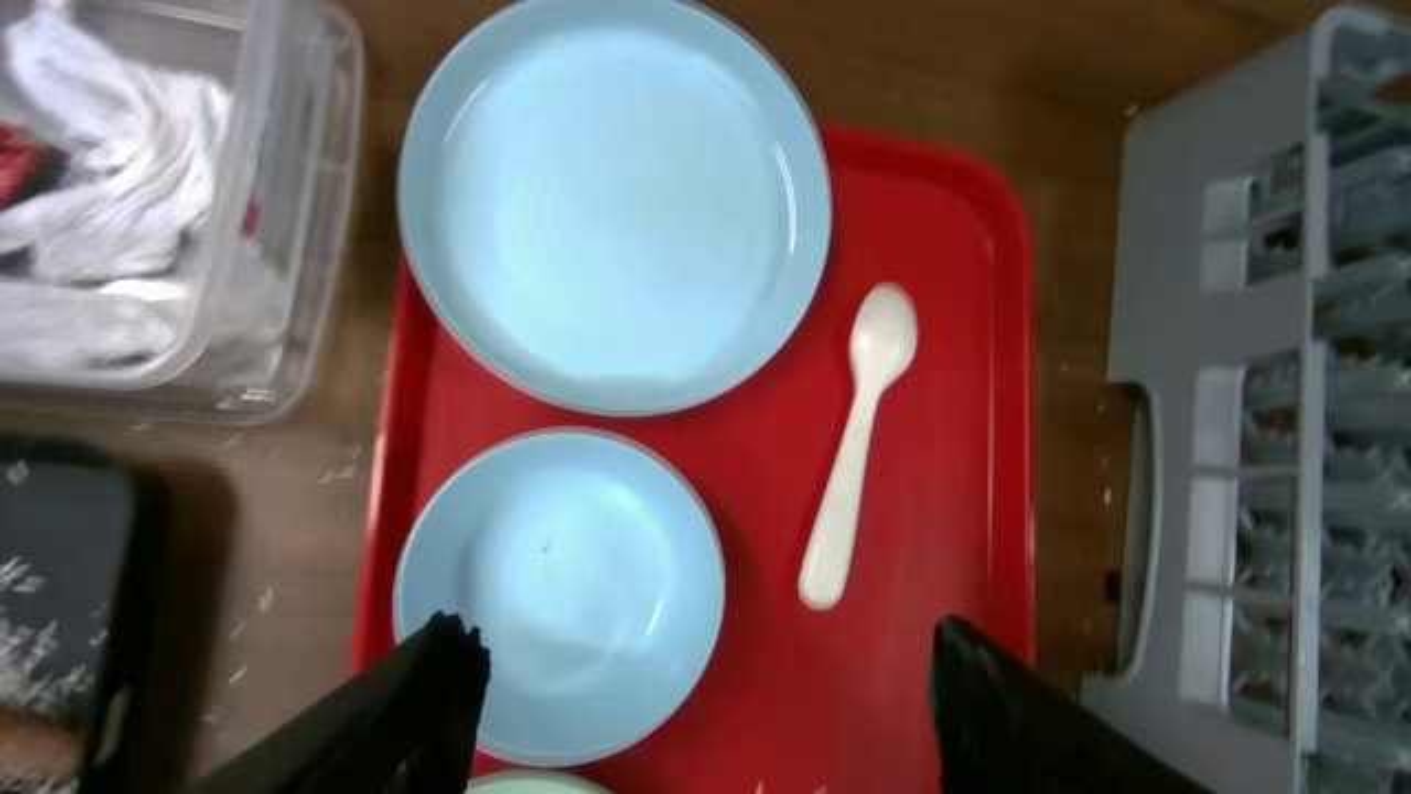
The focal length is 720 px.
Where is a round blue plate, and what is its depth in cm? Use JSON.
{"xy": [614, 199], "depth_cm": 32.8}
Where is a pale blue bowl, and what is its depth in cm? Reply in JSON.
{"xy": [558, 596], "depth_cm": 30.5}
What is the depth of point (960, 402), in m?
0.360
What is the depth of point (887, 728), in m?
0.329
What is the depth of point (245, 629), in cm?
28.2
